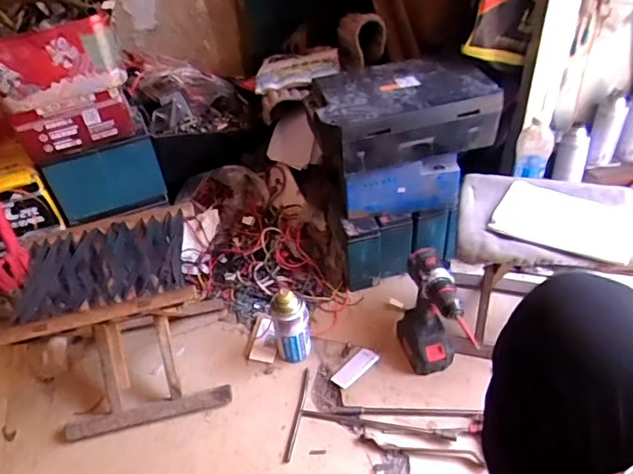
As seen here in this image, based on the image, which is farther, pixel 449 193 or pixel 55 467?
pixel 449 193

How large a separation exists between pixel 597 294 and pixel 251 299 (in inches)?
32.56

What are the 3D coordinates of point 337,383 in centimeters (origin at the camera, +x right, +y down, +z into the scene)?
(4.1, 28.4, 100.1)

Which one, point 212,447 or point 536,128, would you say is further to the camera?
point 536,128

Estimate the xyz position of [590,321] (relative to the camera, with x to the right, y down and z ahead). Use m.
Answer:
(0.227, 0.070, 0.427)

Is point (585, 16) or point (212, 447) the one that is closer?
point (212, 447)

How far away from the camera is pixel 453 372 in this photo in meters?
1.012

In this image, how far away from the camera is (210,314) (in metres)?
1.144

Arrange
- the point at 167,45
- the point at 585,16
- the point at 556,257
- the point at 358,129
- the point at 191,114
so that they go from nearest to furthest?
the point at 556,257
the point at 358,129
the point at 585,16
the point at 191,114
the point at 167,45

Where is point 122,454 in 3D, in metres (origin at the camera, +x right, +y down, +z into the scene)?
(-0.341, 0.381, 0.905)

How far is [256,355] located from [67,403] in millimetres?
369

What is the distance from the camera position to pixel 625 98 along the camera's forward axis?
118.7 cm

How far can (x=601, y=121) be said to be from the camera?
1.183 meters

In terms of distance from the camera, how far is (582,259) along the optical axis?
81.7 centimetres

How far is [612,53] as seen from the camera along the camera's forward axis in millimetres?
1163

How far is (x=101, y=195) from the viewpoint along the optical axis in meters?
1.154

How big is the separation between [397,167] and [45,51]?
66.7 centimetres

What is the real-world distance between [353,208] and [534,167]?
0.408 m

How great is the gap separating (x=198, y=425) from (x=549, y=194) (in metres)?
0.766

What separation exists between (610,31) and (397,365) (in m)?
0.846

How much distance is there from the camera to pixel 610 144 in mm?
1224

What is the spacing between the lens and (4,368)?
1072mm

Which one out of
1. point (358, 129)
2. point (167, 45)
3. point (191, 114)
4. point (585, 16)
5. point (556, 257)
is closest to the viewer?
point (556, 257)
